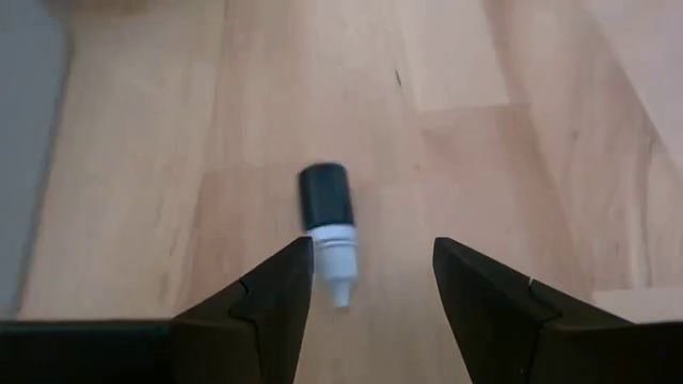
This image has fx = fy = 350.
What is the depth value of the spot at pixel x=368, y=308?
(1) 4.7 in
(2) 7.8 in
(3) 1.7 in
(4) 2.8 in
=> (1) 4.7 in
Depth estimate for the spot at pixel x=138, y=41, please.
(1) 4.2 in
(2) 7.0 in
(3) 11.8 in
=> (2) 7.0 in
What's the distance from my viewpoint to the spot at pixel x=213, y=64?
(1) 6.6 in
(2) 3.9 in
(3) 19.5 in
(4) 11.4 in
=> (1) 6.6 in
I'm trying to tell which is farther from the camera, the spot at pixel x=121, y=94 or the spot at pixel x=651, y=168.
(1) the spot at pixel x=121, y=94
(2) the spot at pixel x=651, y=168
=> (1) the spot at pixel x=121, y=94
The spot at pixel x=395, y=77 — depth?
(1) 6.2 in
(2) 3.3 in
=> (1) 6.2 in
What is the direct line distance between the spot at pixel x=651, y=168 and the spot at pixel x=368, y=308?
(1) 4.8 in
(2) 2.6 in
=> (1) 4.8 in
